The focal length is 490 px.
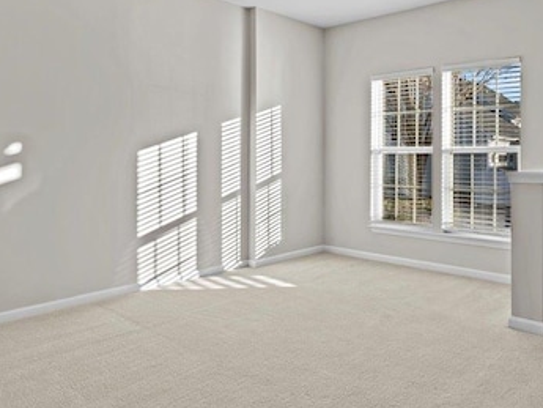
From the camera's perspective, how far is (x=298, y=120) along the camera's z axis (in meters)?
5.66

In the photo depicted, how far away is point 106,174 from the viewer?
4.31m

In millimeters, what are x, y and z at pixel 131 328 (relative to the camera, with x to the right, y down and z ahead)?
(-924, 836, 3616)

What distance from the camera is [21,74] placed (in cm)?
381

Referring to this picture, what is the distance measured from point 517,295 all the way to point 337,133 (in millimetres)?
3130

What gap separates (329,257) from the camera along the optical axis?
5.72 meters

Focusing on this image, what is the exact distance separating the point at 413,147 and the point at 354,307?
212 centimetres

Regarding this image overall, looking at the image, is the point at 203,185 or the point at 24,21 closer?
the point at 24,21

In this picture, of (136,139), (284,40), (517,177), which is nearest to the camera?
(517,177)

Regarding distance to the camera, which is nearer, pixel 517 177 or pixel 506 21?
pixel 517 177

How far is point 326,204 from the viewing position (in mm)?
5985

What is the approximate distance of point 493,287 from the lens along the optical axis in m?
4.20

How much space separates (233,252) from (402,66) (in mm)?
2684

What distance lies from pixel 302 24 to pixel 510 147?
9.22 ft

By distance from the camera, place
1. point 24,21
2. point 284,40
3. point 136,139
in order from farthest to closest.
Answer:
point 284,40 → point 136,139 → point 24,21

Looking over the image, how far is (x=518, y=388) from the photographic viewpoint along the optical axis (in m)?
2.37

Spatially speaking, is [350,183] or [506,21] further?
[350,183]

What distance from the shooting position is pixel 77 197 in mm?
4171

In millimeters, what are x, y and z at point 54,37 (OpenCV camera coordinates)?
(-1616, -1282, 3929)

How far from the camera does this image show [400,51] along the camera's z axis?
5060mm

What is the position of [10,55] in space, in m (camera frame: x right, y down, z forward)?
(-1.83, -1.07, 3.75)

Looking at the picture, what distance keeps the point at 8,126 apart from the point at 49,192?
0.55 m

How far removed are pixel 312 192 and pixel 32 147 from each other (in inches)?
118
